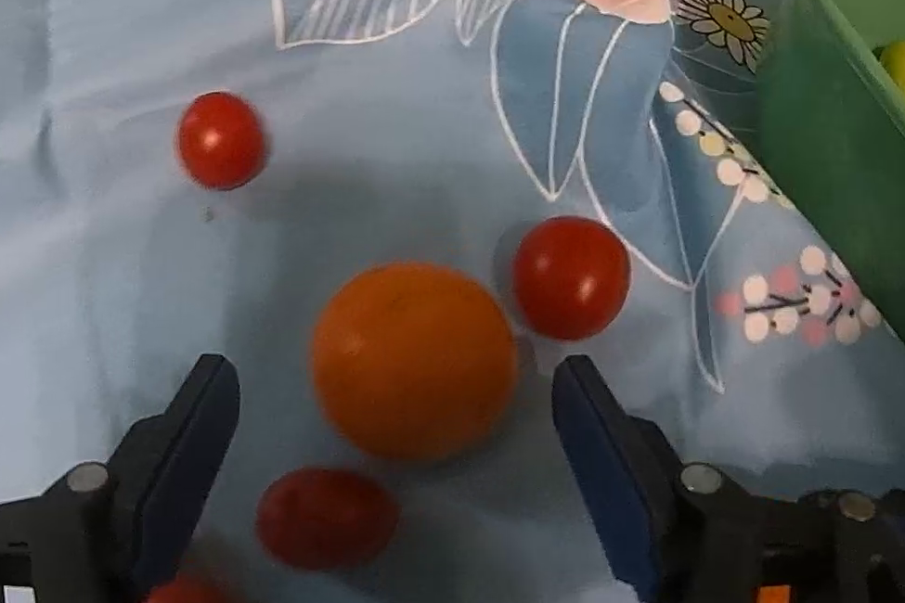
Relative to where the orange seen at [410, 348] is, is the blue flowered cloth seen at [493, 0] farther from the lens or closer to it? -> Farther.
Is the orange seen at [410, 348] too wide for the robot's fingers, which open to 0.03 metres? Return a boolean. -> True
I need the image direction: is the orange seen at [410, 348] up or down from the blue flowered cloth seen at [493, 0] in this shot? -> Down.
